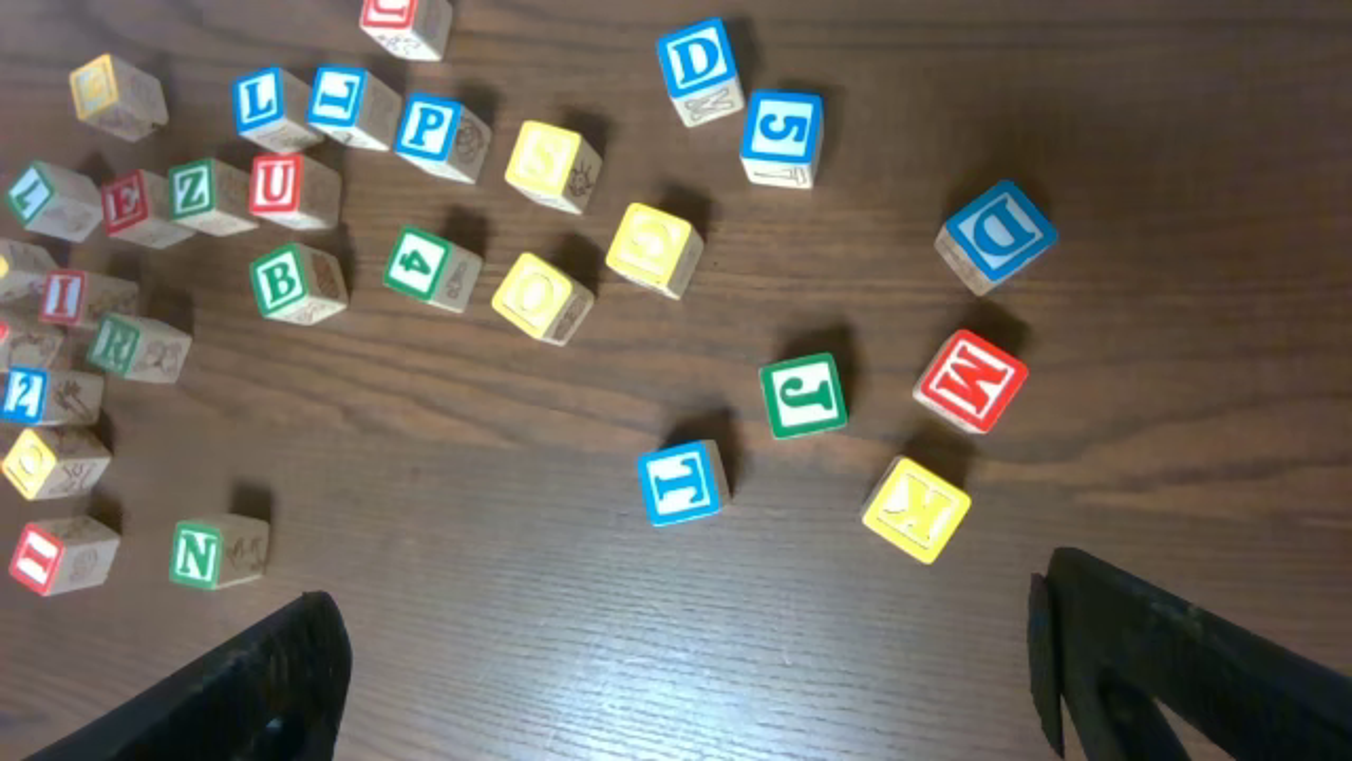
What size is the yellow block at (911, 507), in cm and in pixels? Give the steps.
Actual size ≈ 3.1 cm
Edge pixels: (879, 486), (951, 533)
Size in the image = √((951 − 879)² + (533 − 486)²) = 86 px
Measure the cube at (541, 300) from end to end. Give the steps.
Actual size ≈ 3.8 cm
Edge pixels: (507, 278), (578, 324)
Size in the image = √((578 − 507)² + (324 − 278)²) = 85 px
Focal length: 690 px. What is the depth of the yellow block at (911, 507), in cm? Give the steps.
Distance = focal length × actual size ÷ size in the image = 690 × 3.1 ÷ 86 = 24.9 cm
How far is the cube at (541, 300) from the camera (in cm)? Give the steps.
Distance = focal length × actual size ÷ size in the image = 690 × 3.8 ÷ 85 = 30.8 cm
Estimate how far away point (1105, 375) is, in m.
0.28
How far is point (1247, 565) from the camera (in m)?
0.26
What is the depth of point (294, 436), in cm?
36.6
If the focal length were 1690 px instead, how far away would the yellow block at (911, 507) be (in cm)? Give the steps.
Distance = focal length × actual size ÷ size in the image = 1690 × 3.1 ÷ 86 = 60.9 cm
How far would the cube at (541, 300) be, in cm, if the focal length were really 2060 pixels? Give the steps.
Distance = focal length × actual size ÷ size in the image = 2060 × 3.8 ÷ 85 = 92.1 cm
